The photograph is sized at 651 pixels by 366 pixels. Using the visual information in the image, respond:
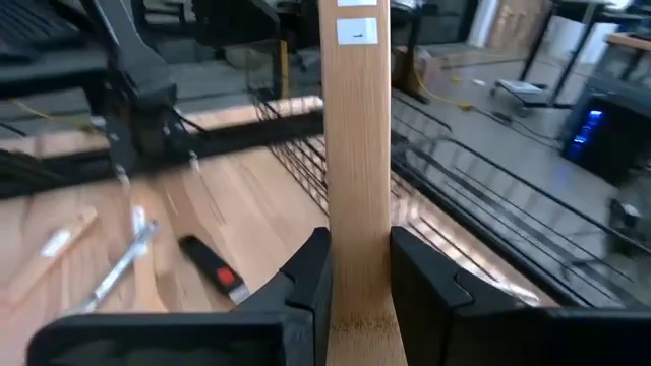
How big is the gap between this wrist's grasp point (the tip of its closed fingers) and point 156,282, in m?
0.348

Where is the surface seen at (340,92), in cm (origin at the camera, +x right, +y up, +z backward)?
(0.2, 2.5, -9.2)

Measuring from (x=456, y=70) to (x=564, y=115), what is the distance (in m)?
1.396

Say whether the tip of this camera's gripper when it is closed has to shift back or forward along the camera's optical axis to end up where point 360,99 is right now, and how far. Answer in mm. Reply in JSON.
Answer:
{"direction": "back", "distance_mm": 18}

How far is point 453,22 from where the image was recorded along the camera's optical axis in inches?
175.12

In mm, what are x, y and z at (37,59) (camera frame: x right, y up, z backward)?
(-621, 257, -688)

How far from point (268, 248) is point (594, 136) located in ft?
9.103

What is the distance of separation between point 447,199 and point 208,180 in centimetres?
38.1

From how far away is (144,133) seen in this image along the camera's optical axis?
0.507m

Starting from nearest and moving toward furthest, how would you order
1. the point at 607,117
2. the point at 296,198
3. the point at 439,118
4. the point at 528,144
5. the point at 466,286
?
the point at 466,286
the point at 296,198
the point at 607,117
the point at 528,144
the point at 439,118

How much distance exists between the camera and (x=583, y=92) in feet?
8.265

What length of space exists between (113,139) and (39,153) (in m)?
0.122

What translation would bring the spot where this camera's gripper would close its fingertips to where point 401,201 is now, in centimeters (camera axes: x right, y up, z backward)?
(9.8, -1.3, -42.4)

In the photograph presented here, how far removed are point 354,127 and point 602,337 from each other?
0.069 metres

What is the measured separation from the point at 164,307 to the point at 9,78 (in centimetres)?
63.1

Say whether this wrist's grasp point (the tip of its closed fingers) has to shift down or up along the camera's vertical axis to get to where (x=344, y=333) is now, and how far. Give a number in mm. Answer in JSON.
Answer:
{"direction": "down", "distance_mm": 27}

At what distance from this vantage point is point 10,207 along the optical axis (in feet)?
1.445

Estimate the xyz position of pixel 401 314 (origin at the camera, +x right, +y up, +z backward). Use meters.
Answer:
(0.018, -0.035, -0.086)

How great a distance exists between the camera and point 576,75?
9.656 ft

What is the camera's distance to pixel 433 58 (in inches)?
131.29

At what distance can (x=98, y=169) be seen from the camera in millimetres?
494

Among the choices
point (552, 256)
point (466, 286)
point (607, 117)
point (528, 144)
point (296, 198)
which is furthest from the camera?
point (528, 144)

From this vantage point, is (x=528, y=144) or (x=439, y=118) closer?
(x=528, y=144)

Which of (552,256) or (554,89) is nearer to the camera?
(552,256)

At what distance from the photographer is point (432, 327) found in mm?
67

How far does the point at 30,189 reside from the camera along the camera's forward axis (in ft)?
1.499

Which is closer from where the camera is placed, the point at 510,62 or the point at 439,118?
the point at 439,118
